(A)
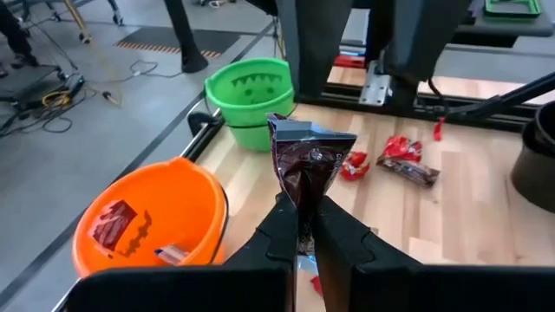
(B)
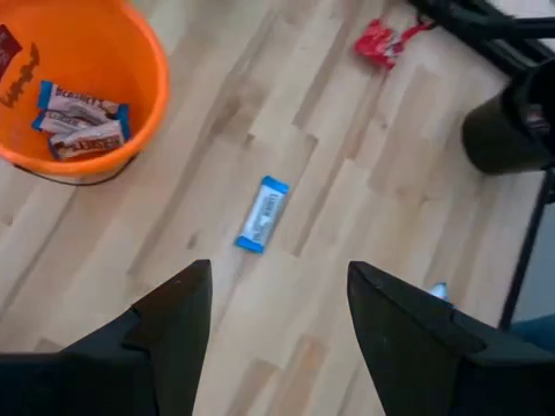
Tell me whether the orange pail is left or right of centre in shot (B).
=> left
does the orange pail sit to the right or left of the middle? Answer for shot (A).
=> left
